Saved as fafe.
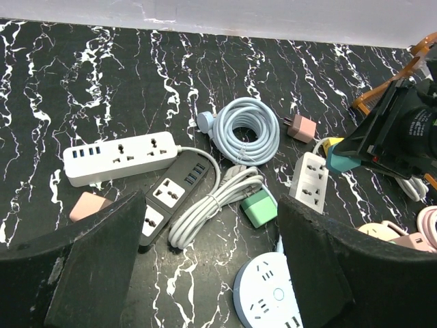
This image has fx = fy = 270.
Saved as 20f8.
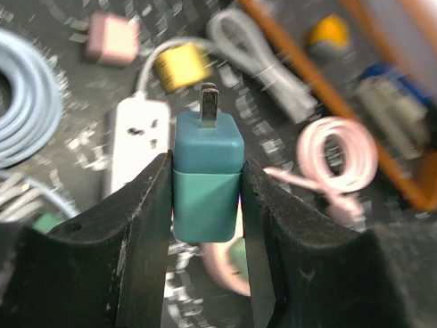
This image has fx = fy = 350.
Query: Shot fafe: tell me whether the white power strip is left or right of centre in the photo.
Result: left
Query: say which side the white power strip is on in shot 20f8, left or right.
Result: left
